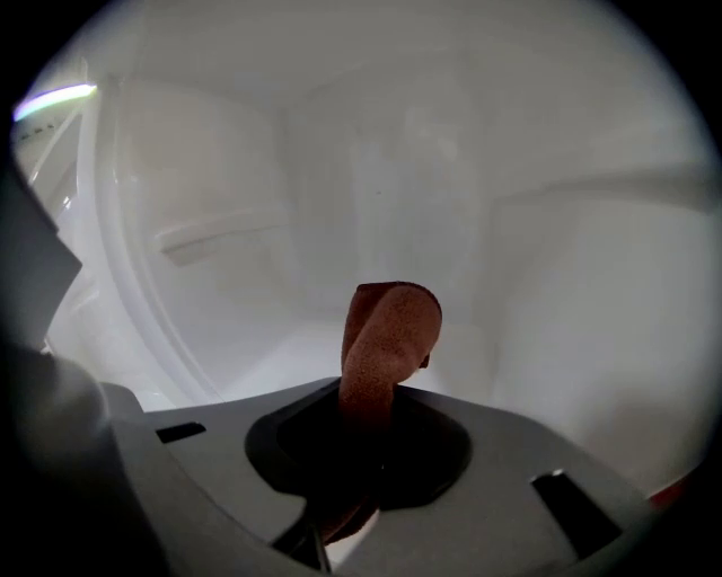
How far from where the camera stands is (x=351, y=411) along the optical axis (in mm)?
81

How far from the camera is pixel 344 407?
0.081 metres

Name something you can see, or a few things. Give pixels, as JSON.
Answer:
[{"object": "white back wall", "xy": [395, 169]}, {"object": "cloth", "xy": [388, 333]}]

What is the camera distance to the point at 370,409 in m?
0.080
